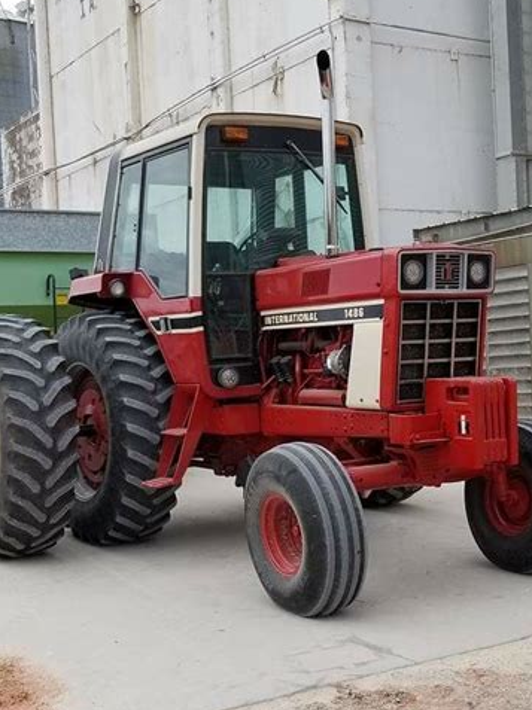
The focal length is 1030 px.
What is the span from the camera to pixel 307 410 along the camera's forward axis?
574 centimetres

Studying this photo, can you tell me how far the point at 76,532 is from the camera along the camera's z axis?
6.76 m

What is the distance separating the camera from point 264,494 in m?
5.12

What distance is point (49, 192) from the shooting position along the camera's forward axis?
22.4m

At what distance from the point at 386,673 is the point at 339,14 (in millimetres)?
11037

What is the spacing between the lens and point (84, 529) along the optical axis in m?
6.65

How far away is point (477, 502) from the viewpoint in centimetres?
578

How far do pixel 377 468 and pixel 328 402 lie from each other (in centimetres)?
53

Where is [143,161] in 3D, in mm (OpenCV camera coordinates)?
(-786, -1247, 6644)

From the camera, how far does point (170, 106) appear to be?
17715 millimetres

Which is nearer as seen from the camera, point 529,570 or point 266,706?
point 266,706

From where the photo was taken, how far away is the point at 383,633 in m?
4.61

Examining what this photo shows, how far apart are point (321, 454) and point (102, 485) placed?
199cm

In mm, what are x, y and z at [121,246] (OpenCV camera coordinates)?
(-953, -718, 6815)

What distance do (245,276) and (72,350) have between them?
137 cm

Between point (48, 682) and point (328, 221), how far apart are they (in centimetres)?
277

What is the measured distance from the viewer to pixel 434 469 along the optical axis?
5296mm

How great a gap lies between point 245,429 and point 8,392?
4.62ft

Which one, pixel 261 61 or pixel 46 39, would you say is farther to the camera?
pixel 46 39

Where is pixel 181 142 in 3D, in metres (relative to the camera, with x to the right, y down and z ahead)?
(-0.51, -1.29, 6.24)

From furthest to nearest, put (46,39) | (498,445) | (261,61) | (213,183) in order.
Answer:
(46,39) > (261,61) > (213,183) > (498,445)

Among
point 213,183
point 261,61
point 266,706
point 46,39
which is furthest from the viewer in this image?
point 46,39

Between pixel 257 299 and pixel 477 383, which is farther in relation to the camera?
pixel 257 299
